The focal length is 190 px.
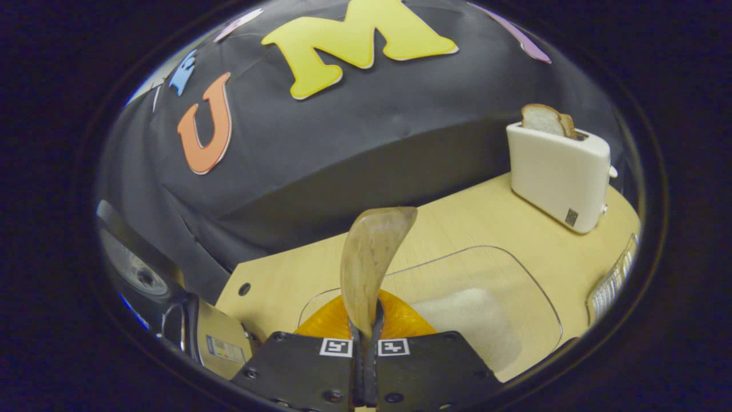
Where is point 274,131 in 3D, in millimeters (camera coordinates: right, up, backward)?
(-205, 243, -355)

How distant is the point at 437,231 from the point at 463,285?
0.142 metres

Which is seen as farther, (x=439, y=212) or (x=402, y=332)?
(x=439, y=212)

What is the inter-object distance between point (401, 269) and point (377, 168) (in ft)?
0.828

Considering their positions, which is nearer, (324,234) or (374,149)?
(374,149)

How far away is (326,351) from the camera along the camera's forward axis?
0.200 ft

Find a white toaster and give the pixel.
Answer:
(557, 171)

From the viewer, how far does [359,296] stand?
0.283 feet

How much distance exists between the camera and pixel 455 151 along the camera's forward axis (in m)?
0.362

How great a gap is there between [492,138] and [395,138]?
237 millimetres

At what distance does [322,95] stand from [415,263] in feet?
1.352

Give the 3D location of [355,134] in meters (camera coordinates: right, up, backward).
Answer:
(-0.014, 0.210, -0.351)

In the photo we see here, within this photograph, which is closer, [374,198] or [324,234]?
[374,198]

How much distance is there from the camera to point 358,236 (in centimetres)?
8.5

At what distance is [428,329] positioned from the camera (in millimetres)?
81

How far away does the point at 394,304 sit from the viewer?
4.34 inches

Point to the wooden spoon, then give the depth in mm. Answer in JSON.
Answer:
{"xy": [369, 260], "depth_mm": 85}

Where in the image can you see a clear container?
(514, 274)

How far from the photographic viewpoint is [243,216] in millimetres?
548

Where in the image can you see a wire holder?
(615, 280)

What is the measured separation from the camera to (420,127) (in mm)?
328
